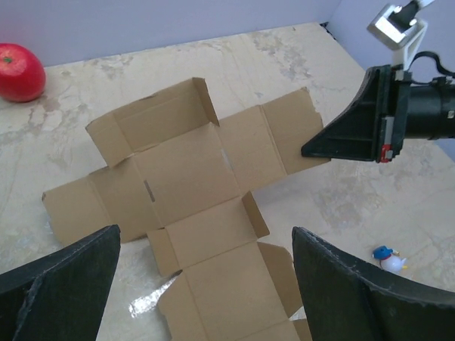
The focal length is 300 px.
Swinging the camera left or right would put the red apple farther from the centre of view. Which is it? right
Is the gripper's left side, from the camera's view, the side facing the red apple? yes
